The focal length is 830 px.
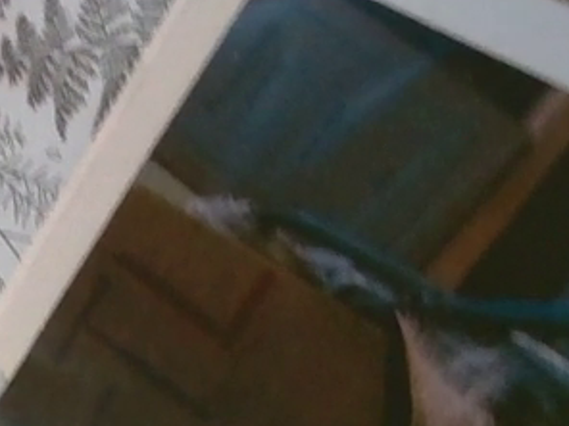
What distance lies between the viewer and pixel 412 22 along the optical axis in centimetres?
21.3

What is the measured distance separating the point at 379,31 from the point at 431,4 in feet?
0.04

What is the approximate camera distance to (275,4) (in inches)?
8.73

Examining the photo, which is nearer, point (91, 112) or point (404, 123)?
point (404, 123)

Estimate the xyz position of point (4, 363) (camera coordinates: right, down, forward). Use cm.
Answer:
(-8.0, 4.4, 22.7)

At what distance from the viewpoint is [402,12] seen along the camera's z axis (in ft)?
0.70

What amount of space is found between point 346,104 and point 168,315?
0.228 feet

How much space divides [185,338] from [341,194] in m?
0.05

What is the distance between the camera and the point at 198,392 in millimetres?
210

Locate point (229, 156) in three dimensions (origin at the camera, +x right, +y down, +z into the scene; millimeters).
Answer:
(-15, -15, 219)

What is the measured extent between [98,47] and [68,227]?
5.4cm

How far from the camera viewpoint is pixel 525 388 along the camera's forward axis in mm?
196

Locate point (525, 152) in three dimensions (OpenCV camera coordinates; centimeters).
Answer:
(5.2, -1.3, 20.3)

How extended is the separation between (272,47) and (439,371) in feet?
0.29

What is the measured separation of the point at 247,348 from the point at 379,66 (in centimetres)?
7.6

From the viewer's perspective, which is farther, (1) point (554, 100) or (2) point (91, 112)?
(2) point (91, 112)

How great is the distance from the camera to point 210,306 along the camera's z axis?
213 mm

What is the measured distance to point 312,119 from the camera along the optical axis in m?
0.21

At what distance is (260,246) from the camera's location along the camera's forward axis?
0.699 feet

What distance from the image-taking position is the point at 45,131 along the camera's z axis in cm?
23.9
